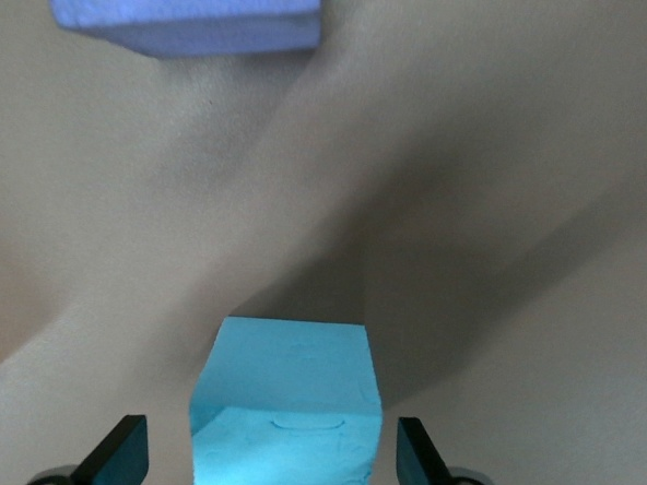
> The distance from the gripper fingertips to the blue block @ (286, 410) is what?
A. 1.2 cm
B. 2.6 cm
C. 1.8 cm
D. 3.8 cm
D.
